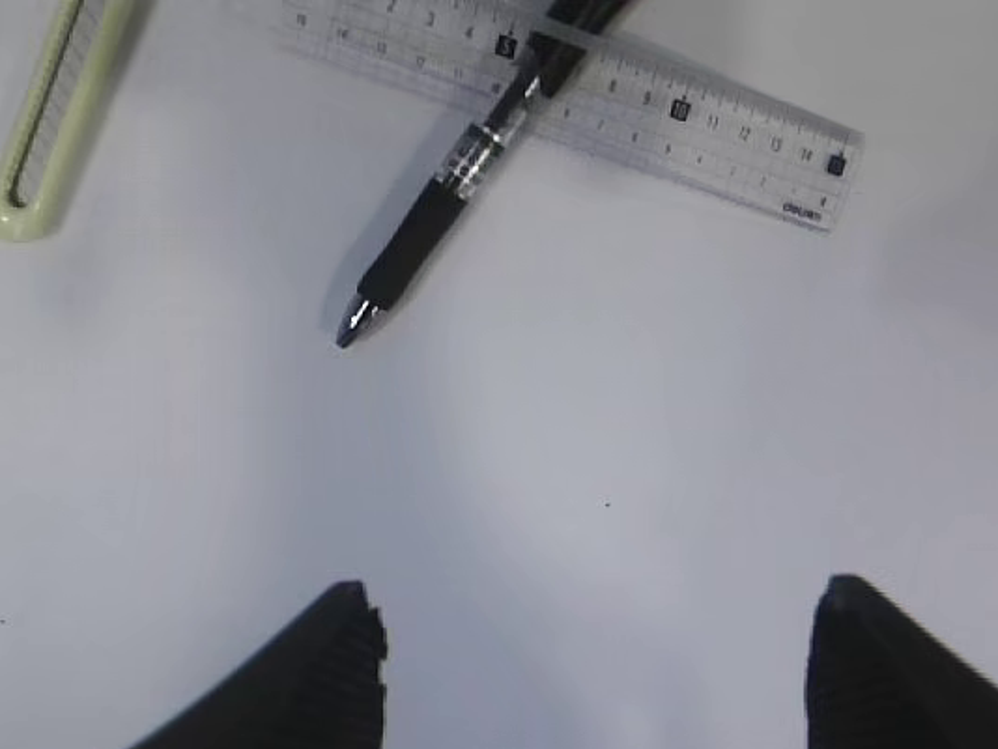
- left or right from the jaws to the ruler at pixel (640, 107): Right
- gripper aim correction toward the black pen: Left by 0.8 cm and up by 5.7 cm
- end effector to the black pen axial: 16.6 cm
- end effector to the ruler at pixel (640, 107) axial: 16.8 cm
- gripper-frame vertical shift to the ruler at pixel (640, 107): Up by 4.5 cm
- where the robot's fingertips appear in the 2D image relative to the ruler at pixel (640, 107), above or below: Below
